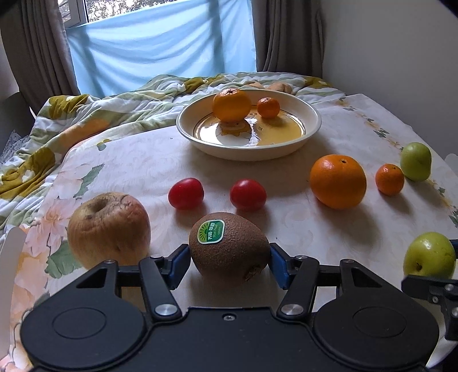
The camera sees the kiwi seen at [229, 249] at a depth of 117 mm.
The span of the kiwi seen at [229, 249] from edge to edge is 51 mm.
